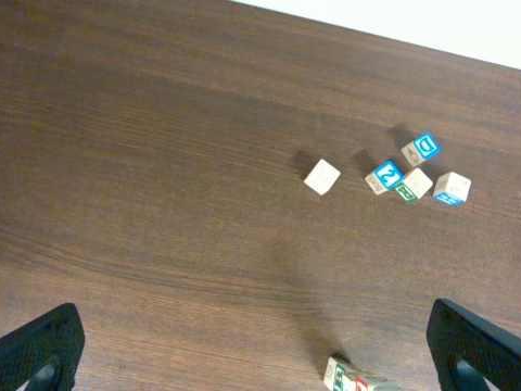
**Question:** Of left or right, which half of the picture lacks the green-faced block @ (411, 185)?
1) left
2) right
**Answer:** 1

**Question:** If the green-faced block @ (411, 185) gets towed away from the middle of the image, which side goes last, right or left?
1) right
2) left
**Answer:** 2

